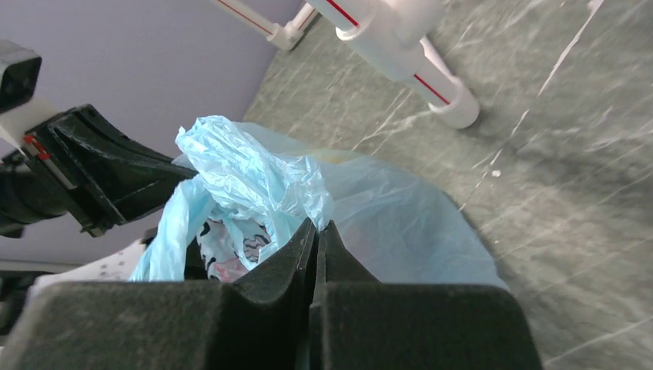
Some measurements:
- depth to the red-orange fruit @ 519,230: no red-orange fruit in view
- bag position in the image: 255,173
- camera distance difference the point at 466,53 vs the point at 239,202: 6.9 inches
